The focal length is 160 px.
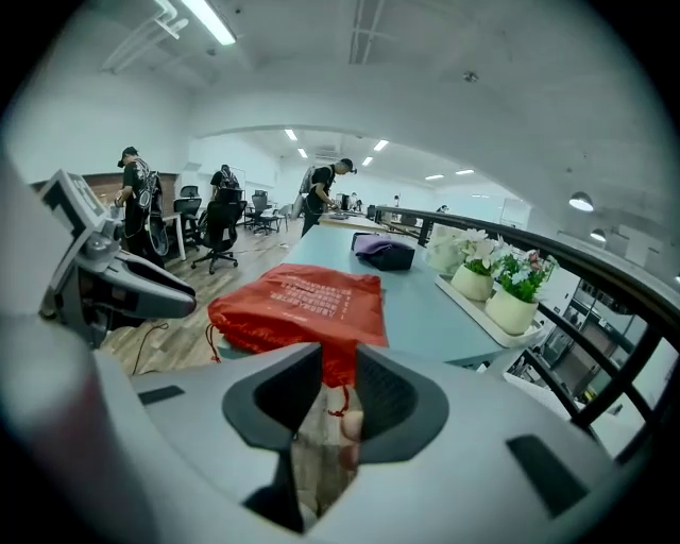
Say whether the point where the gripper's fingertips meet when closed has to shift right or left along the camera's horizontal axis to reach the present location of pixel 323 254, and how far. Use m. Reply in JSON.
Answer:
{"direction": "left", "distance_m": 0.050}

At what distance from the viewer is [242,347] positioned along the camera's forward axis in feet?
0.620

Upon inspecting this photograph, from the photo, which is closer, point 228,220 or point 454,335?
point 454,335

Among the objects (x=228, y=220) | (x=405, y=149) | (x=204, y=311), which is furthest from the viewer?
(x=405, y=149)

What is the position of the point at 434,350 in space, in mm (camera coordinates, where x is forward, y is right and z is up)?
(229, 162, -140)

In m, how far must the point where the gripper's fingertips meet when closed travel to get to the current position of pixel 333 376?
0.091

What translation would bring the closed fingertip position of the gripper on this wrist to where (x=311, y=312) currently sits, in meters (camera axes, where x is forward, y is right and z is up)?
(0.164, -0.039, -0.026)

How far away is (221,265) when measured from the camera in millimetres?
2004

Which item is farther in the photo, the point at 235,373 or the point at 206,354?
the point at 206,354

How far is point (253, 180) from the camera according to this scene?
417.5 cm

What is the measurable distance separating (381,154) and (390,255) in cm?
528.6

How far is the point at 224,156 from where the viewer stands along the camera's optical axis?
2798mm

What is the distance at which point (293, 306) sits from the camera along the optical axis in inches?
10.95

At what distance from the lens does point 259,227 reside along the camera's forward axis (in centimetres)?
393.5

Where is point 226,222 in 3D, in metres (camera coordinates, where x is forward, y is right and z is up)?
(1.652, -1.332, 0.536)

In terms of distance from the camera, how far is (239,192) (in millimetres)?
1561

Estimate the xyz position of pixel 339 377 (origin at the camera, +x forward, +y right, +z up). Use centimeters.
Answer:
(16.2, 0.1, -12.7)

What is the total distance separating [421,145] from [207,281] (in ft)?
11.945

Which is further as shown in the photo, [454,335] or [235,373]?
[454,335]

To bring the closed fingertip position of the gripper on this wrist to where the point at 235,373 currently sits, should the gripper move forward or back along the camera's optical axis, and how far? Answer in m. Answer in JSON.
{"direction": "back", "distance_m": 0.048}

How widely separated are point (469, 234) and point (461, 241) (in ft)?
0.114

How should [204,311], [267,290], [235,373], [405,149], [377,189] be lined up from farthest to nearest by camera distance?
[377,189]
[405,149]
[204,311]
[267,290]
[235,373]

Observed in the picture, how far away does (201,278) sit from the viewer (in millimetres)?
1604

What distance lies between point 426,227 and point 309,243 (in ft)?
3.270

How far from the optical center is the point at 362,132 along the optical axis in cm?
202.7

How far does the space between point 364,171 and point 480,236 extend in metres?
5.741

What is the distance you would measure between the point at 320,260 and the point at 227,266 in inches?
82.25
